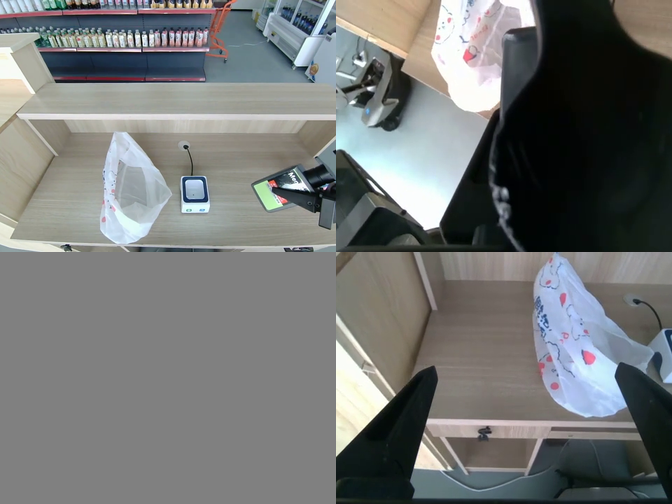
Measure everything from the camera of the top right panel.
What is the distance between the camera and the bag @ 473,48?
Approximately 595 millimeters.

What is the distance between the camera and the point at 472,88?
Approximately 506 millimeters.

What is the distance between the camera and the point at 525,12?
Approximately 485 millimeters.

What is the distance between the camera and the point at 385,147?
Approximately 2018 millimeters.

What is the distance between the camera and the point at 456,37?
Approximately 504 millimeters.

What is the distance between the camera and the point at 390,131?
Approximately 2029 millimeters.

